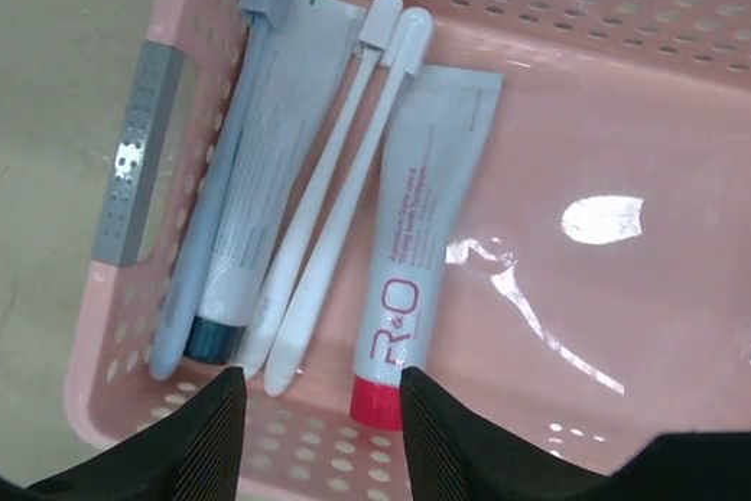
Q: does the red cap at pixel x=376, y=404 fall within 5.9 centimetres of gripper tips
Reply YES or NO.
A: NO
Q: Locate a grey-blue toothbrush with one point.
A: x=215, y=184
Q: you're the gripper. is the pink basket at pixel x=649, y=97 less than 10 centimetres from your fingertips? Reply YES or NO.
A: NO
